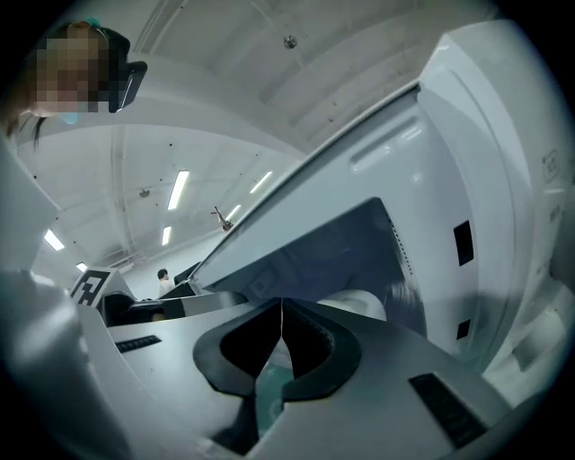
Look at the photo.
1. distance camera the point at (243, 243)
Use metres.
0.105 metres
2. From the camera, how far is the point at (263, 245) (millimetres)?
96 millimetres
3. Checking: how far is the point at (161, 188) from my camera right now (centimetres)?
262.6 centimetres
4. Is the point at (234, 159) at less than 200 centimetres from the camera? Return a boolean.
False
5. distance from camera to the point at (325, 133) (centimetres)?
395.9 centimetres
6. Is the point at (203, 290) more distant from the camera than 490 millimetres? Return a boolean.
False
